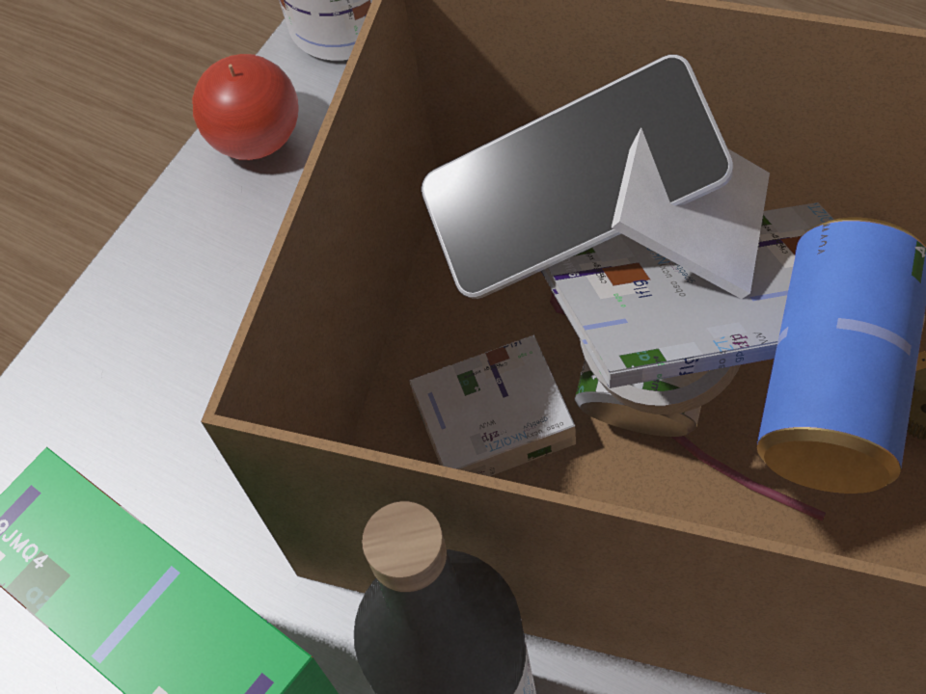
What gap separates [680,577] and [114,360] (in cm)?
44.6

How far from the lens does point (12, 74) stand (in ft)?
7.396

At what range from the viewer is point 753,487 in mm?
810

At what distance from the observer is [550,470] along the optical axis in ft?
2.735

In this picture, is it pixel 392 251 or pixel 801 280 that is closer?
pixel 801 280

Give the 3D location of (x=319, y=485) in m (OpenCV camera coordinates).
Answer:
(-0.070, 0.068, 0.659)

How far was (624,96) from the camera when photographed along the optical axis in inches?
28.01

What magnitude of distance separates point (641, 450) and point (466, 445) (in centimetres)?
11.0

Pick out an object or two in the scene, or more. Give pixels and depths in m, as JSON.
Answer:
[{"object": "can", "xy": [846, 357], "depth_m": 0.620}, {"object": "box", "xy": [494, 410], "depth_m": 0.826}]

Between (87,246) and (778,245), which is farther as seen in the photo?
(87,246)

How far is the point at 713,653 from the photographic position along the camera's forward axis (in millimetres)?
719

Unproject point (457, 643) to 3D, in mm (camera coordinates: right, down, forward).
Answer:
(-2, 124, 562)

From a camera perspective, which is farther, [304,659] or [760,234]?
[760,234]

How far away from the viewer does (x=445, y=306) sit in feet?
2.945

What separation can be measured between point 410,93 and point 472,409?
7.82 inches

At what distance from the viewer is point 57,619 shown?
60.1 centimetres

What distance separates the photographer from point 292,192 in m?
0.959

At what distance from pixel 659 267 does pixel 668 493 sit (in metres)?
0.162
